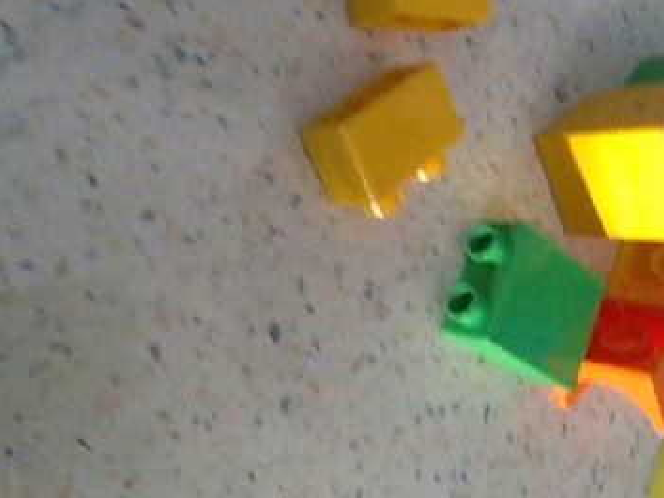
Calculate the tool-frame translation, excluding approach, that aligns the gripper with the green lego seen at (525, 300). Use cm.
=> right 5.9 cm and down 3.3 cm
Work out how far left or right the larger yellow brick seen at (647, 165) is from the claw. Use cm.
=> right 9.0 cm
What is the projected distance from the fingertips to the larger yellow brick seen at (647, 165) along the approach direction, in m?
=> 0.101 m
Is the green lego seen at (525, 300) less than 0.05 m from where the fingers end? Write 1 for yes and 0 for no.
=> 0
